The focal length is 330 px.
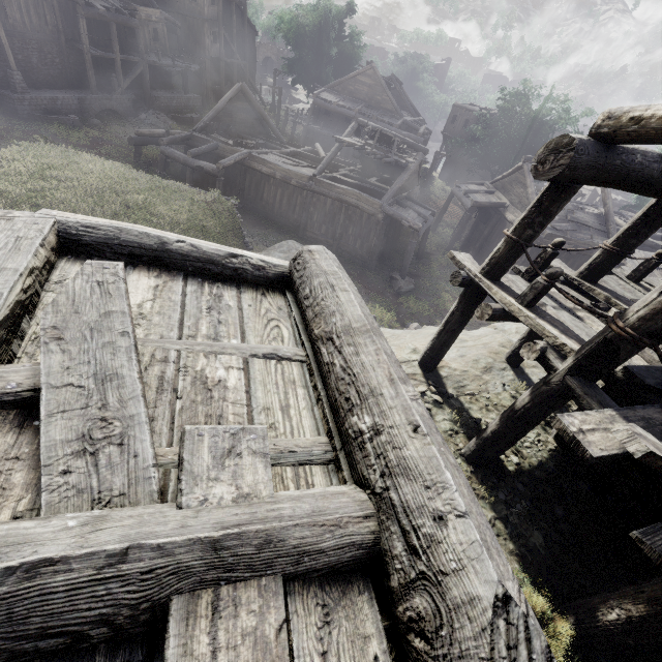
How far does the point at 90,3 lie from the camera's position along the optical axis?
864 inches

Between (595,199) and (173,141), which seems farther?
(595,199)

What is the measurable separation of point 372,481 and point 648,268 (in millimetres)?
8523

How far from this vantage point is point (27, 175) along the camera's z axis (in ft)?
35.8

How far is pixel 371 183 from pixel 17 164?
17827 millimetres

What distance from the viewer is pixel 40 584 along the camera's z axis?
998mm

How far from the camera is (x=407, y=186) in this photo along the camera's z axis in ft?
70.4

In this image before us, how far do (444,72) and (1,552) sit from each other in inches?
4130

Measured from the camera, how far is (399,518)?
1.45 metres

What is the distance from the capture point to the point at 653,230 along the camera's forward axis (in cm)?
572

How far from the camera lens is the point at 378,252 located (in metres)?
19.5

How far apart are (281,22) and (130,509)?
5145cm

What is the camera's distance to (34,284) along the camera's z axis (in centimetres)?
197

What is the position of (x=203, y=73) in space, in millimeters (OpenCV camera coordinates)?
(-12471, -25093, 32312)

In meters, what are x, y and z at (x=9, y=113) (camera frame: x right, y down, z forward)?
(-20.45, -13.87, 21.08)

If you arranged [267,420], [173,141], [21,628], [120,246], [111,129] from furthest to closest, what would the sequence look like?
[111,129], [173,141], [120,246], [267,420], [21,628]

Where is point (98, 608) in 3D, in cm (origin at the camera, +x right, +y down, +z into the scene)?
(-73, 87, 103)

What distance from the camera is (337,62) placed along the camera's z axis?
41969mm

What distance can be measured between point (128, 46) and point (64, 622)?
39441mm

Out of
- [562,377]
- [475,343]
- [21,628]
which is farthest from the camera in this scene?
[475,343]

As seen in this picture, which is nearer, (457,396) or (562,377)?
(562,377)

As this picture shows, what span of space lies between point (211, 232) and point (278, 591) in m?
13.7
